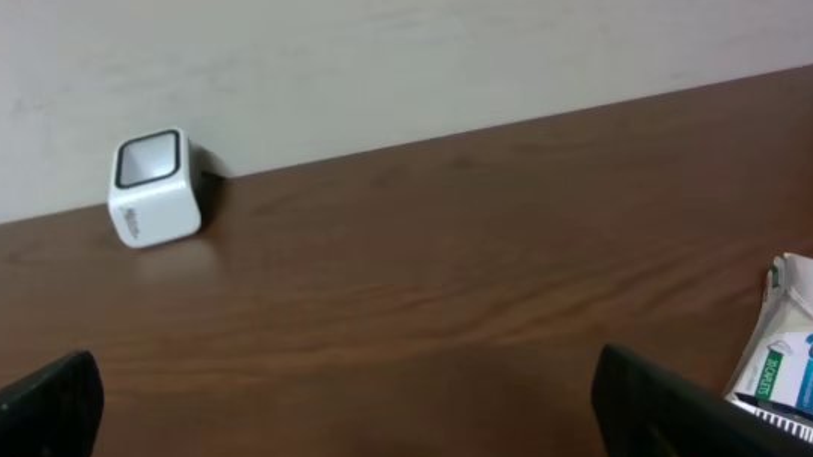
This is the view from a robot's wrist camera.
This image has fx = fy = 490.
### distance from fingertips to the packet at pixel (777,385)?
Around 24.7 centimeters.

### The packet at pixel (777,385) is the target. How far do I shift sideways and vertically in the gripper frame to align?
Right by 20.4 centimeters, then down by 9.5 centimeters.

